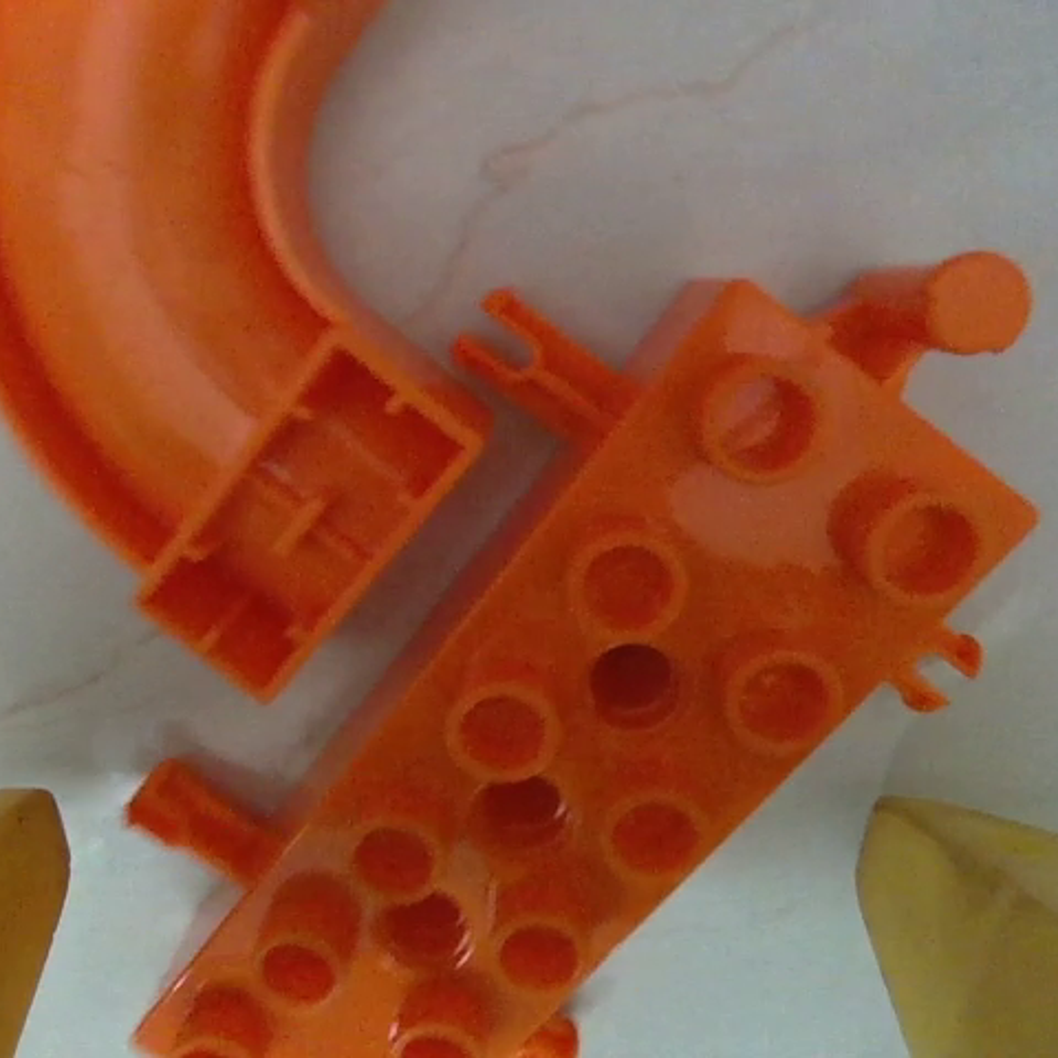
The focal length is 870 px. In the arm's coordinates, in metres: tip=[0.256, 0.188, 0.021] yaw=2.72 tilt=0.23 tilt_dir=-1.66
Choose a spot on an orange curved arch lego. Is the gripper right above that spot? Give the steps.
Orange curved arch lego: pixel (173, 342)
Going straight down, the gripper lands at: (466, 838)
Error right in the picture ≈ -0.026 m
Error up in the picture ≈ 0.053 m
Picture right, in the arm's axes = (cos(yaw), sin(yaw)) = (cos(2.72), sin(2.72)) = (-0.912, 0.409)
Picture up, in the arm's axes = (-sin(yaw), cos(yaw)) = (-0.409, -0.912)
Move = error right * picture right + error up * picture up = -0.026 * (-0.912, 0.409) + 0.053 * (-0.409, -0.912) = (0.002, -0.059) m
New position = tip + move = (0.256, 0.188) + (0.002, -0.059) = (0.258, 0.129) m
Distance to move = sqrt(0.002^2 + (-0.059)^2) = 0.059 m
Lined up (within 0.02 m)? 0.059 >= 0.02, so no
